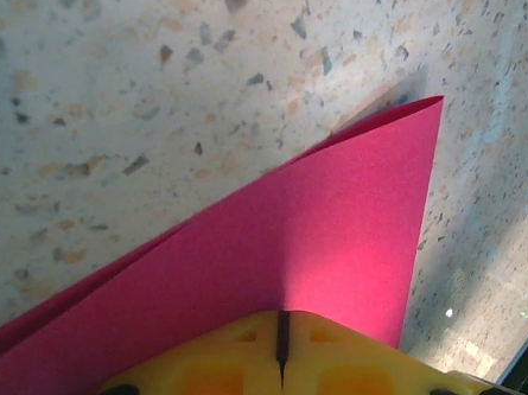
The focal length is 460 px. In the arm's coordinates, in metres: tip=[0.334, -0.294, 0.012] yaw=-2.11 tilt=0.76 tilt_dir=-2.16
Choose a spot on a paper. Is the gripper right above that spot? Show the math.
Paper: pixel (317, 237)
Spot straight below the gripper: (273, 328)
Gap right in the image ≈ 0.010 m
Gap up in the image ≈ 0.019 m
Image right, in the arm's axes = (cos(yaw), sin(yaw)) = (cos(-2.11), sin(-2.11)) = (-0.513, -0.858)
Image up, in the arm's axes = (-sin(yaw), cos(yaw)) = (0.858, -0.513)
Move = gap right × image right + gap up × image up = 0.010 × (-0.513, -0.858) + 0.019 × (0.858, -0.513) = (0.011, -0.018) m
Target = tip + move = (0.334, -0.294) + (0.011, -0.018) = (0.345, -0.312) m
Distance to move = √(0.011² + (-0.018)²) = 0.021 m
Lined up (within 0.02 m)? 0.021 ≥ 0.02, so no
